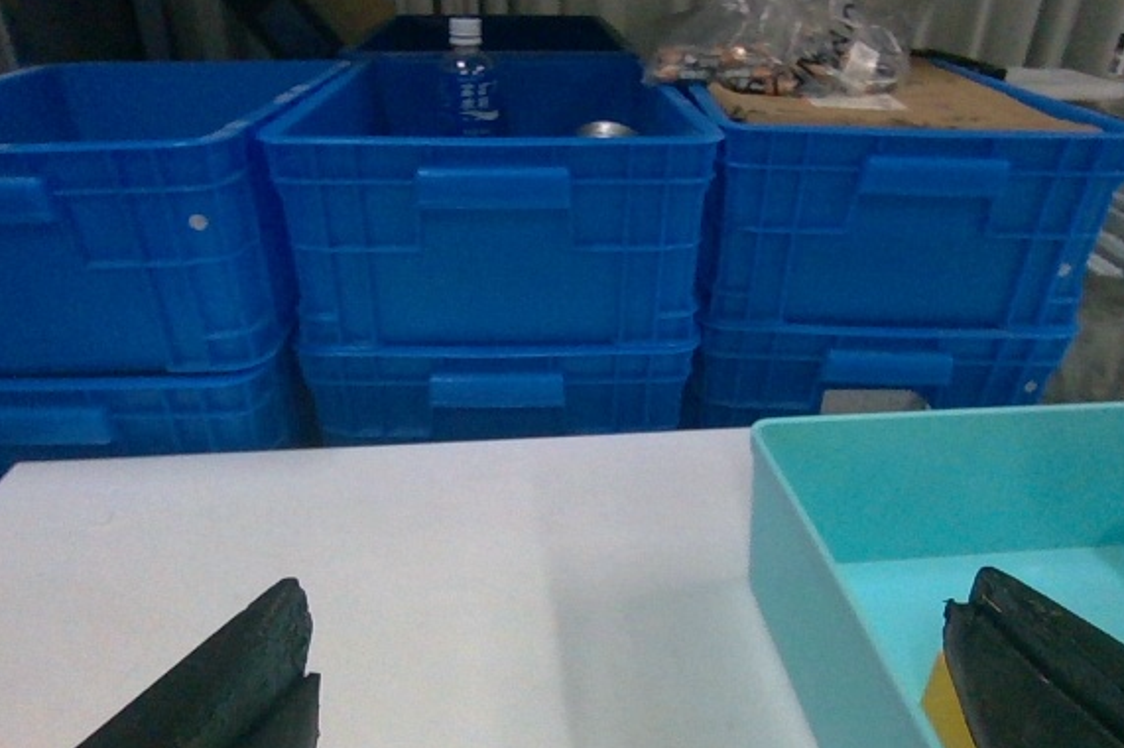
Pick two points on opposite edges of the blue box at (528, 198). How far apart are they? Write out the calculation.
Physical size ~ 29.2 cm
Opposite edges: (284, 204), (703, 195)
Apparent size = sqrt((703 - 284)**2 + (204 - 195)**2) = 419 px
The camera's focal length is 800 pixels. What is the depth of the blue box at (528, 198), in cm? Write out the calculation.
Depth = focal length * physical size / apparent size = 800 * 29.2 / 419 = 55.8 cm
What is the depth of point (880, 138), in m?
0.578
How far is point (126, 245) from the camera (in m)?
0.510
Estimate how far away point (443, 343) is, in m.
0.610
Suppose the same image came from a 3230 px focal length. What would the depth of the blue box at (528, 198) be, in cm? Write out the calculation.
Depth = focal length * physical size / apparent size = 3230 * 29.2 / 419 = 225.1 cm
